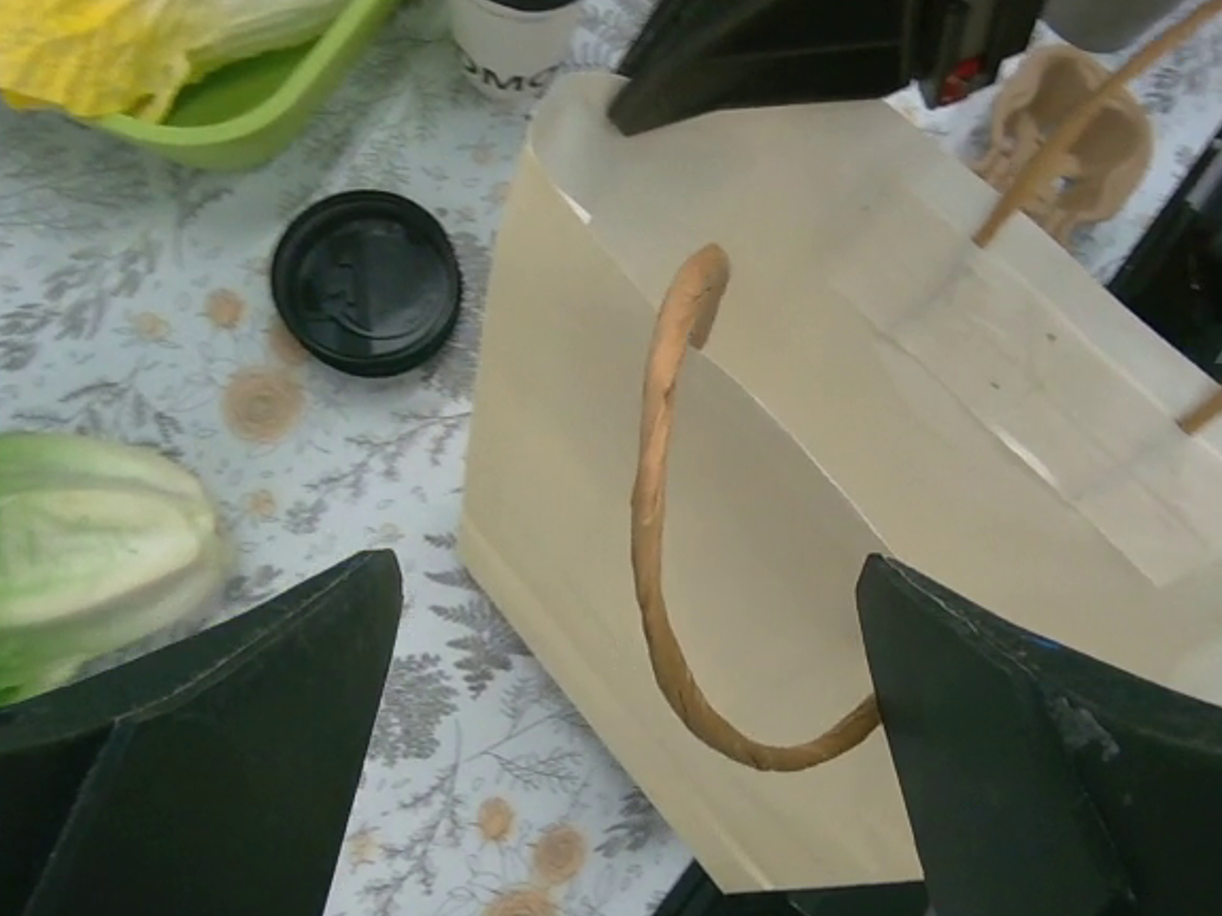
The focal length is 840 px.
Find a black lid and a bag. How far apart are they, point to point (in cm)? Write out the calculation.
Black lid: at (366, 285), depth ≈ 42.5 cm
Bag: at (914, 392), depth ≈ 28.7 cm
Difference across the image ≈ 24.4 cm
Depth difference = 42.5 − 28.7 = 13.8 cm
Distance = √(difference across the image² + depth difference²) = √(24.4² + 13.8²) = 28.0 cm
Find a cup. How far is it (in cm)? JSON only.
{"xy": [513, 3], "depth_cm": 38.0}
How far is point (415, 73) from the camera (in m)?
0.476
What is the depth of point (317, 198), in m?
0.456
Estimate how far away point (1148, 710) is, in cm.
7.9
